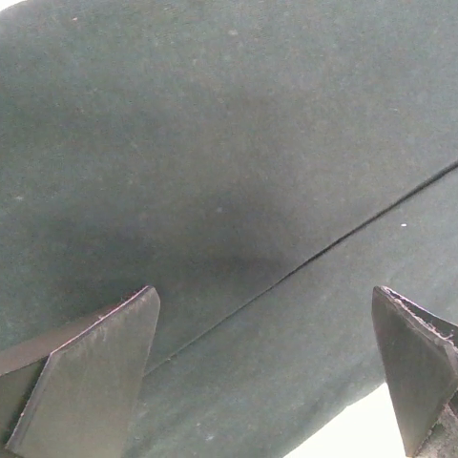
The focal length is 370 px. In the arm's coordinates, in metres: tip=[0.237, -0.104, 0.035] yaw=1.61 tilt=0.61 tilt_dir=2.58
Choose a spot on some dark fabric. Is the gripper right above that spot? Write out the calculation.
Dark fabric: pixel (246, 391)
Going straight down, the gripper lands at: (243, 265)
Offset right in the image ≈ 0.000 m
Offset up in the image ≈ -0.076 m
Image right, in the arm's axes = (cos(yaw), sin(yaw)) = (cos(1.61), sin(1.61)) = (-0.039, 0.999)
Image up, in the arm's axes = (-sin(yaw), cos(yaw)) = (-0.999, -0.039)
Move = offset right × image right + offset up × image up = 0.000 × (-0.039, 0.999) + (-0.076) × (-0.999, -0.039) = (0.076, 0.003) m
Target = tip + move = (0.237, -0.104) + (0.076, 0.003) = (0.313, -0.101) m
Length of the move = √(0.076² + 0.003²) = 0.076 m
Lined up (within 0.02 m)? 0.076 ≥ 0.02, so no
